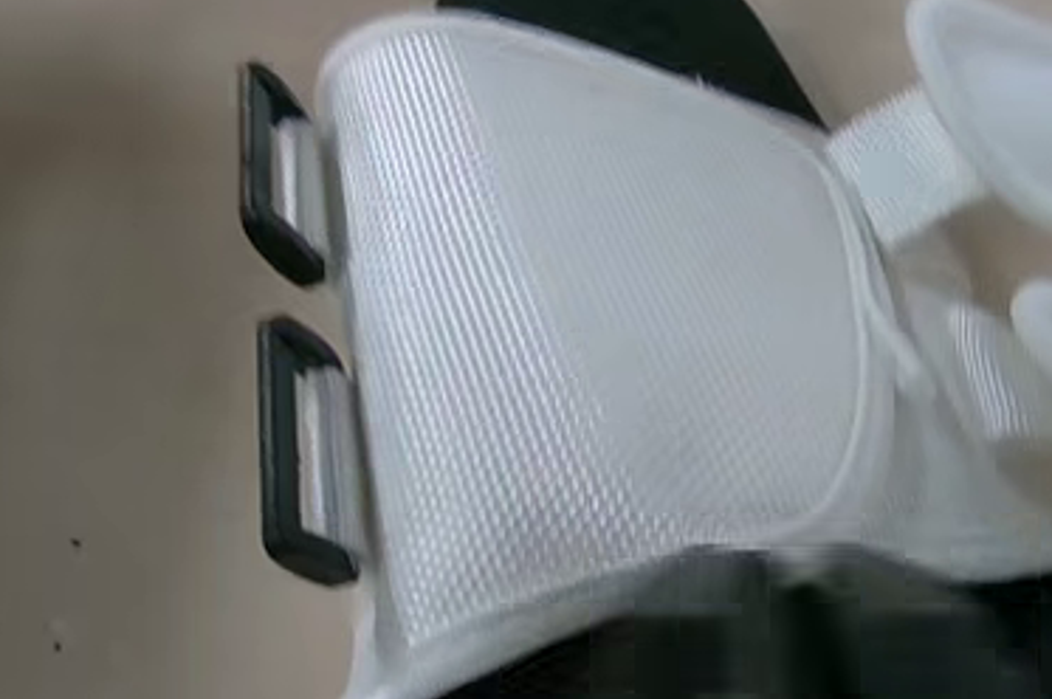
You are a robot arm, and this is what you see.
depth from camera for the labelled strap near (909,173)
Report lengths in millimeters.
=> 162 millimeters.
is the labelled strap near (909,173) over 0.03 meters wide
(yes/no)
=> No.
